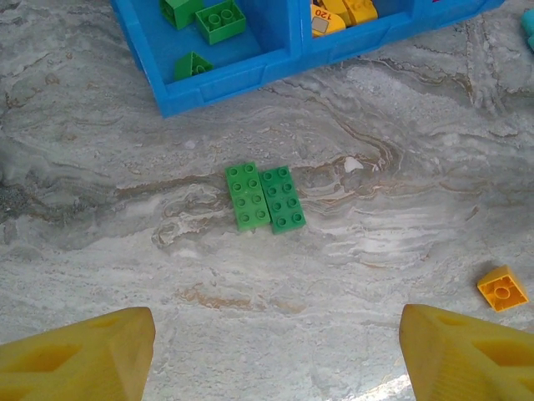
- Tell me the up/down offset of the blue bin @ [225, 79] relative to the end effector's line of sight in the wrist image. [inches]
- 1.6 inches up
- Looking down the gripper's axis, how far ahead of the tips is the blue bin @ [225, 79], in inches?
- ~10.5 inches
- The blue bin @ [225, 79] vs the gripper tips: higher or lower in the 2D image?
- higher
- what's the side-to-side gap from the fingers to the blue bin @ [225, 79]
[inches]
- 1.9 inches to the left
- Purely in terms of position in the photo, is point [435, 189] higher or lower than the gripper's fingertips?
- higher
